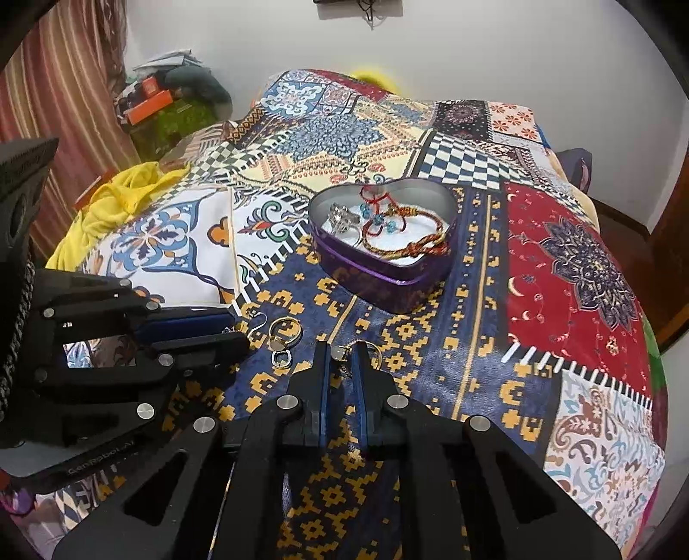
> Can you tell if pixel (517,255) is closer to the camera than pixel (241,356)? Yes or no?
No.
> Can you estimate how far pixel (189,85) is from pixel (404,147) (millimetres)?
The segment joining pixel (404,147) and pixel (189,85) has a length of 1624 millimetres.
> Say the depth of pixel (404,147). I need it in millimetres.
Seen from the camera, pixel (404,147) lies at a depth of 254 millimetres.
